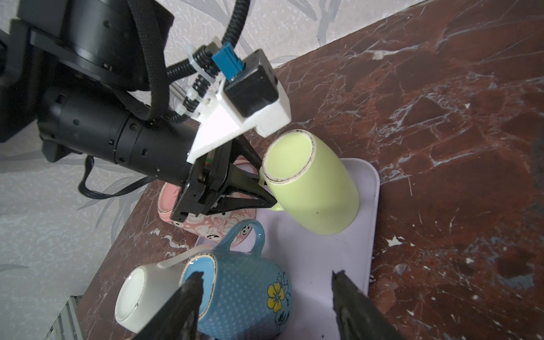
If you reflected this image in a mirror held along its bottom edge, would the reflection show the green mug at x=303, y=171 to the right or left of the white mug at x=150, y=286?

right

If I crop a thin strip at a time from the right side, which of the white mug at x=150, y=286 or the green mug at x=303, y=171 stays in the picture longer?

the white mug

